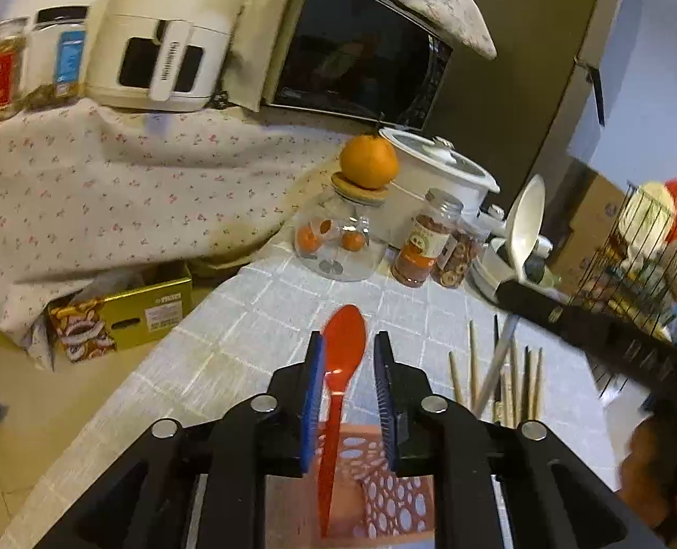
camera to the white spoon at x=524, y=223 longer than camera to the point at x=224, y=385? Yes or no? no
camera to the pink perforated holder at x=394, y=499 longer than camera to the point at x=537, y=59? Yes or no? no
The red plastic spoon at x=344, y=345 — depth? It's roughly 16.1 centimeters from the lens.
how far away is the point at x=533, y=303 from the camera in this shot The camera is 14.0 centimeters from the point at x=533, y=303.
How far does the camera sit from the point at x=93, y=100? The depth is 32.9 centimeters.
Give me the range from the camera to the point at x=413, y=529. I'd say 14.8 centimeters.
